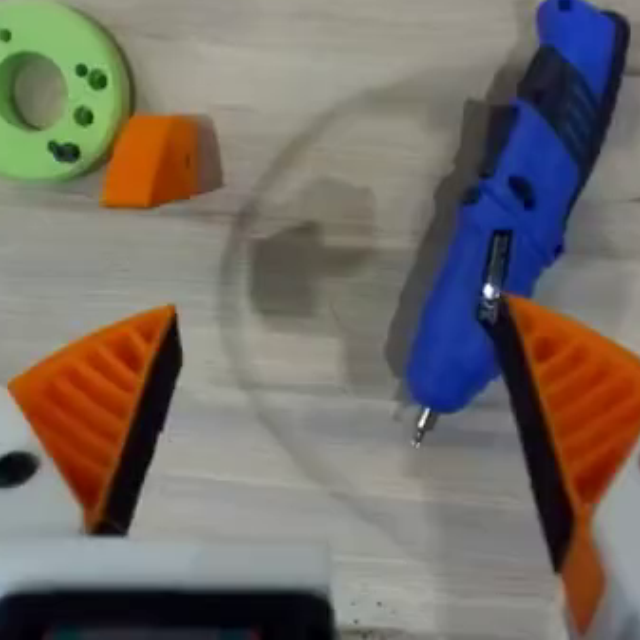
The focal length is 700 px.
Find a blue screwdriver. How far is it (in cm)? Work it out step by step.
Pixel: (545, 128)
Edge pixels: (440, 412), (592, 6)
Size in pixels = sqrt((592 - 440)**2 + (412 - 6)**2) = 434 px
Actual size ~ 20.1 cm
Depth = focal length * actual size / size in pixels = 700 * 20.1 / 434 = 32.4 cm
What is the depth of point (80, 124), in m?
0.350
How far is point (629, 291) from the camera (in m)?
0.369
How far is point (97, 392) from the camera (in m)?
0.153
